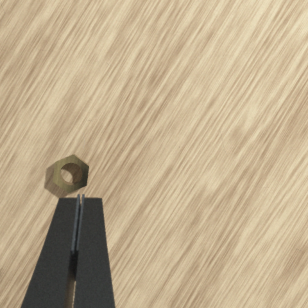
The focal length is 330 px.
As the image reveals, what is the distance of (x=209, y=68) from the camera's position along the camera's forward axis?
0.680 feet

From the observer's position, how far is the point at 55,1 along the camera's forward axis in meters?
0.188

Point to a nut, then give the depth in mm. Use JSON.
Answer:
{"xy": [66, 184], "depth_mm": 184}

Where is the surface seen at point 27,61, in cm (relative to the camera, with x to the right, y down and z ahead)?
(-7.3, -5.4, 18.6)

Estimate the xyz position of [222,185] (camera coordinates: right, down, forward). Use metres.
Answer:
(0.042, 0.019, 0.212)

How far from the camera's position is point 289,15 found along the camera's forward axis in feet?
0.707

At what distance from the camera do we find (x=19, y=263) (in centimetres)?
19.0

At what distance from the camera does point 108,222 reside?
200 millimetres

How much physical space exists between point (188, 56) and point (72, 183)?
0.103 metres

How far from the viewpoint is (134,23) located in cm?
19.7

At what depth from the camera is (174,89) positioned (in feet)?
0.668

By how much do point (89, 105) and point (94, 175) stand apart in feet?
0.138

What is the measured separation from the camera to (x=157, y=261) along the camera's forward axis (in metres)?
0.207

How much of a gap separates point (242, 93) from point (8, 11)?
0.147 meters
